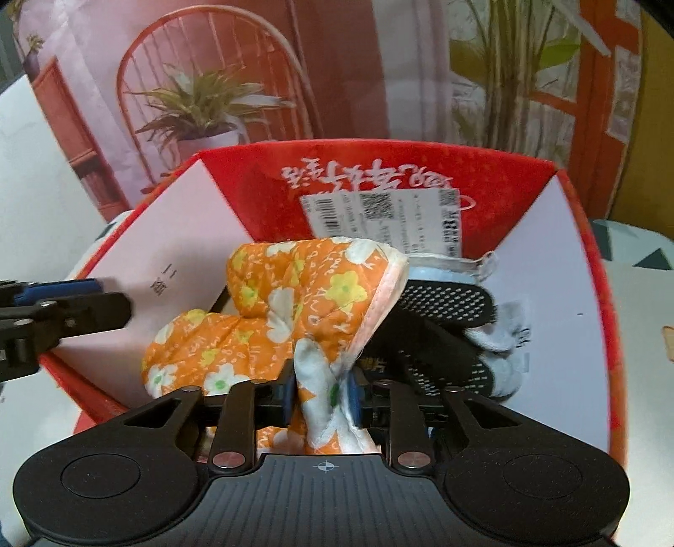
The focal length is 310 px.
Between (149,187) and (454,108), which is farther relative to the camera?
(149,187)

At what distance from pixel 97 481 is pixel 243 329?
0.534 ft

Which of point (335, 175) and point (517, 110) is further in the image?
point (517, 110)

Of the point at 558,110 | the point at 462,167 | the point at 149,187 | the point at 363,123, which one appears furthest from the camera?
the point at 149,187

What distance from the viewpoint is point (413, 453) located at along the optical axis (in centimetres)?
5.8

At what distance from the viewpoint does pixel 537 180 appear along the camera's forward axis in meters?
0.170

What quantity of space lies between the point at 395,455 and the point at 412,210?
207 mm

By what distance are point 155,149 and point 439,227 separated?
61.2 cm

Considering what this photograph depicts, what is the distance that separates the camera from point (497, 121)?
13.82 inches

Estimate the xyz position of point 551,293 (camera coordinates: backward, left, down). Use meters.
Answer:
(-0.139, -0.124, 0.000)

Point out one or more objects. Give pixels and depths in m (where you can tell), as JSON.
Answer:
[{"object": "black dotted glove", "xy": [442, 320], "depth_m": 0.159}, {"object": "mitt", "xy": [295, 303]}, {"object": "box", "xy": [261, 185], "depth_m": 0.269}]

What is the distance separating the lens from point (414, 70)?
33.7 cm

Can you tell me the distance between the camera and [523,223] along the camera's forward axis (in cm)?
19.3

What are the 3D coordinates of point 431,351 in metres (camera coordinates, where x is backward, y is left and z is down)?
(-0.152, -0.055, 0.029)

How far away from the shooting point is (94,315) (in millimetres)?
138

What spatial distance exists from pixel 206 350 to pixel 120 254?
0.105 m

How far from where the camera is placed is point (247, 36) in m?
0.340

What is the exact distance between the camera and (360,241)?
137 mm
